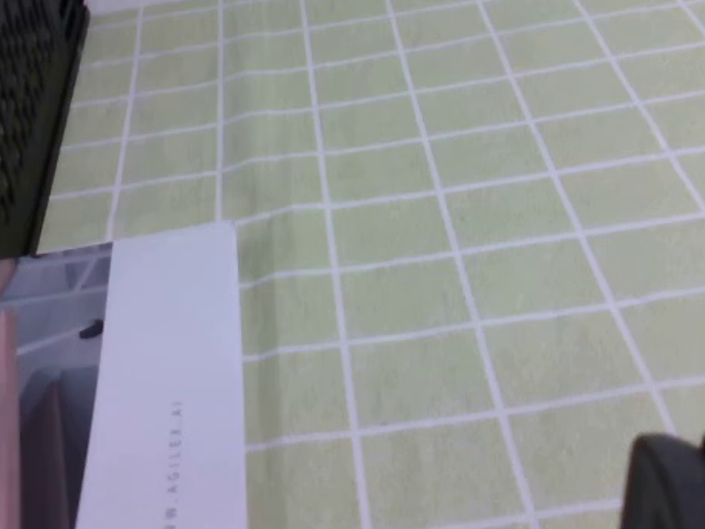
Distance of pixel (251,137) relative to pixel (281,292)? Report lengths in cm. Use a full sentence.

A string stretched from pixel (281,292) to pixel (251,137) would measure 11.1 cm.

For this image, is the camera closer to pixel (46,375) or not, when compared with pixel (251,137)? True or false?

True.

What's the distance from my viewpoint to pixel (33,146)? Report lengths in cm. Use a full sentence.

The distance between the lens and pixel (33,146) is 40.3 cm.

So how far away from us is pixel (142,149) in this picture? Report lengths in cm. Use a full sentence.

The distance from the camera to pixel (142,149) is 43.7 cm.

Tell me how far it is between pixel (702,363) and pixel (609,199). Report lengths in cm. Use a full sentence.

A string stretched from pixel (702,363) to pixel (609,199) would measure 9.0 cm.

